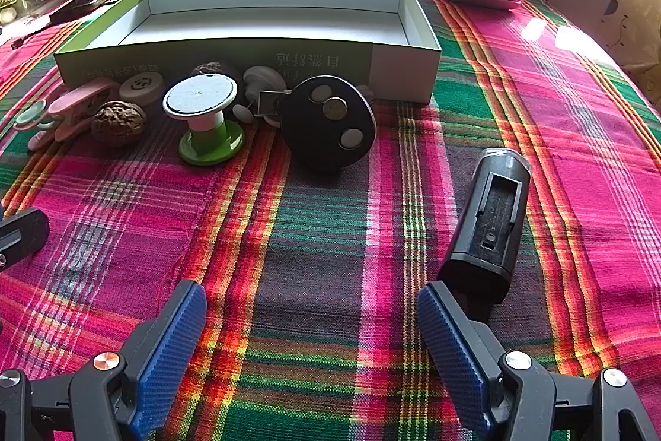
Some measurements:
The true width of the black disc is 41 millimetres.
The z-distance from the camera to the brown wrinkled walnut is 158 millimetres.
